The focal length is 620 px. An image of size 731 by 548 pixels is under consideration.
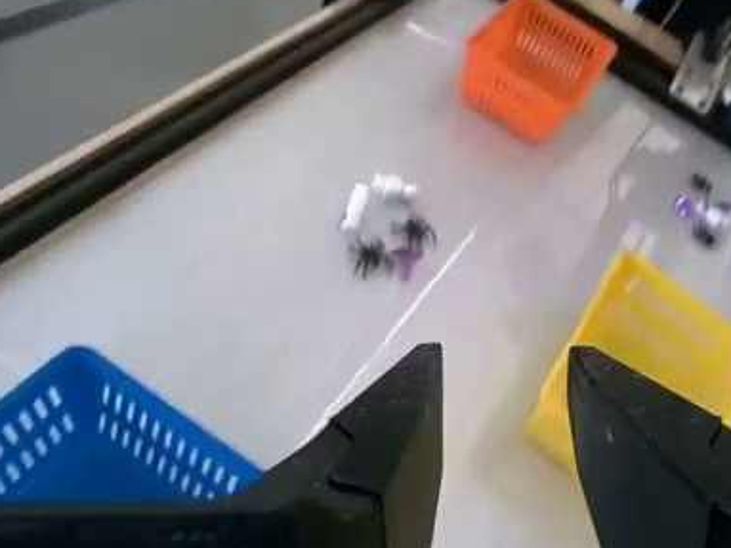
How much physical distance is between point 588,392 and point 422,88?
50.1cm

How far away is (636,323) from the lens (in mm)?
432

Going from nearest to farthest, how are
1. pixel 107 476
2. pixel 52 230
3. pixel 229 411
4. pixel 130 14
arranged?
1. pixel 107 476
2. pixel 229 411
3. pixel 52 230
4. pixel 130 14

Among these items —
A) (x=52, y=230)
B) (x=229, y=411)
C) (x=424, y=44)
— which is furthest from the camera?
(x=424, y=44)

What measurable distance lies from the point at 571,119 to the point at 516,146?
3.61 inches

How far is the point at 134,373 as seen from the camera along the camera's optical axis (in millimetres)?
349

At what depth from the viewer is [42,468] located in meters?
0.31

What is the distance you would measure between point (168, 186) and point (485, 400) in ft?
0.81

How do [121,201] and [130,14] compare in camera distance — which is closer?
[121,201]

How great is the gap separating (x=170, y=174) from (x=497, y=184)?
249mm

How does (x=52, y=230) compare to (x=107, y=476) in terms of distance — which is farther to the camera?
(x=52, y=230)

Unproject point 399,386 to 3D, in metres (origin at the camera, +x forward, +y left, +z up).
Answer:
(0.086, -0.005, -0.016)

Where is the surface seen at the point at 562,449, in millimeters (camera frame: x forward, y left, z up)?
(357, -117, -105)

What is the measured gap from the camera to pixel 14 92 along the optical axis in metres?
1.58

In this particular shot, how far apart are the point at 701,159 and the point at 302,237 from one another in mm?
447

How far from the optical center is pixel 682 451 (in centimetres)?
6.4

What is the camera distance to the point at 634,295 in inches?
16.65

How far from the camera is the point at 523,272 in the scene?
1.499 feet

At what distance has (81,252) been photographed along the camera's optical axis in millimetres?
383

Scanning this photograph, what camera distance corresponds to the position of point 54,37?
173.5 cm

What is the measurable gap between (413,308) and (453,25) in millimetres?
358

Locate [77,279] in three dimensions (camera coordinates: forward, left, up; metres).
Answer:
(0.372, 0.160, -0.003)

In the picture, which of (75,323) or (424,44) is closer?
(75,323)
